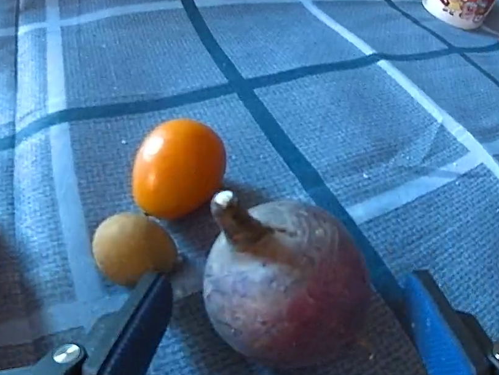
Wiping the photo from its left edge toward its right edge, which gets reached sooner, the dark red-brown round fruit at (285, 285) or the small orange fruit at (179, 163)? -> The small orange fruit
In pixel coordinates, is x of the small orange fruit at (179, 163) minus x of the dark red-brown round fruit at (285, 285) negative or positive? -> Negative
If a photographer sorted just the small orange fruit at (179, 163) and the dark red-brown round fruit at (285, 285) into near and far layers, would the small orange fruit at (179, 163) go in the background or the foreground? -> The background
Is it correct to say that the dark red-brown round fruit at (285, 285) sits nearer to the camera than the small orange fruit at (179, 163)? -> Yes
